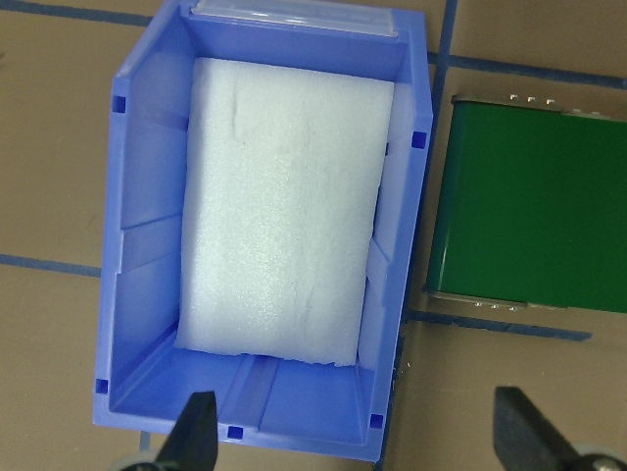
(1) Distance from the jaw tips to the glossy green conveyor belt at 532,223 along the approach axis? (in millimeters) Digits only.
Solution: 208
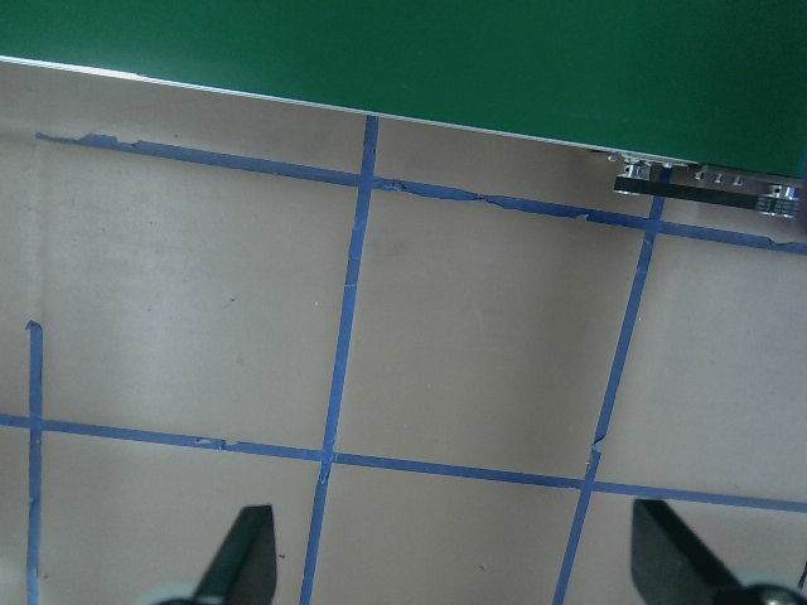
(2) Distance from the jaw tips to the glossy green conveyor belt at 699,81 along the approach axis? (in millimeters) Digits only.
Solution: 242
